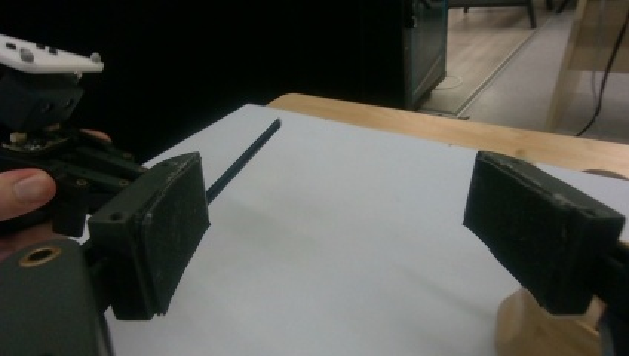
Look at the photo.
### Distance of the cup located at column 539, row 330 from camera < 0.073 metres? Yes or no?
no

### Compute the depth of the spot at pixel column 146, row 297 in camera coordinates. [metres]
0.068 metres

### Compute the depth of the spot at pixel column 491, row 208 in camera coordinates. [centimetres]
9.4 centimetres

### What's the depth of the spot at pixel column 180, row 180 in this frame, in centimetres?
8.3 centimetres

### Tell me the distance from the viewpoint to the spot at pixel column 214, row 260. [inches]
12.7 inches

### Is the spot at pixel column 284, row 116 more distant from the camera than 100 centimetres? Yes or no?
no

